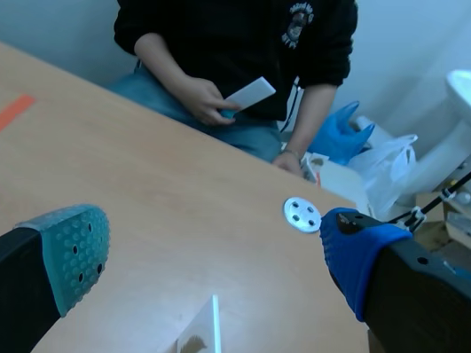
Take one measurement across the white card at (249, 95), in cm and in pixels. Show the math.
Physical size ≈ 8.8 cm
Opposite edges: (237, 103), (269, 84)
Size in the image = √((269 - 237)² + (103 - 84)²) = 37 px
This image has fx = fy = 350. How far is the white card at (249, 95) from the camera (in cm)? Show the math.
Distance = focal length · physical size / size in the image = 350 · 8.8 / 37 = 83.2 cm
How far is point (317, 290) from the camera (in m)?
0.51
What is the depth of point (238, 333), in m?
0.42
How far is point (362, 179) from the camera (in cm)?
174.7
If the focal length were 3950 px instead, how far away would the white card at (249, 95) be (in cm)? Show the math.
Distance = focal length · physical size / size in the image = 3950 · 8.8 / 37 = 939.5 cm
